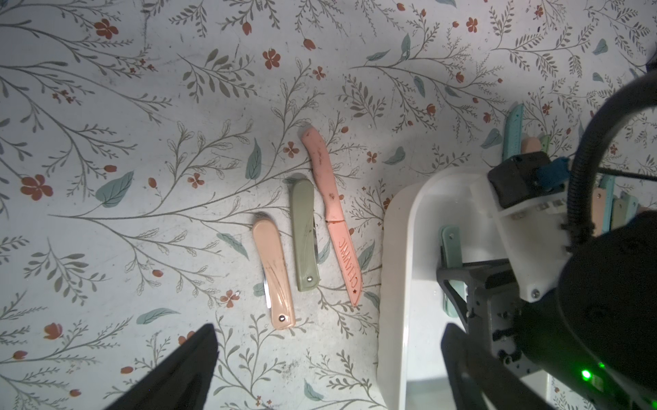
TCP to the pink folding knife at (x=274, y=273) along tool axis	9.9 cm.
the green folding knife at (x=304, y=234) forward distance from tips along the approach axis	12.0 cm.
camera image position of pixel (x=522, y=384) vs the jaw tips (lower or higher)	Lower.
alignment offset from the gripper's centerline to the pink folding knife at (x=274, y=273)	Left: 4.9 cm, then down: 6.1 cm.
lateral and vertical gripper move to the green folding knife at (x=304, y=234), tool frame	Left: 2.3 cm, then down: 3.4 cm.
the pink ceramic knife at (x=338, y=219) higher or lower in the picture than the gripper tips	Higher.
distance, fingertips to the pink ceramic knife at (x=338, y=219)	13.7 cm.
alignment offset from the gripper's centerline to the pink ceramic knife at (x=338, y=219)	Right: 1.0 cm, then down: 2.8 cm.
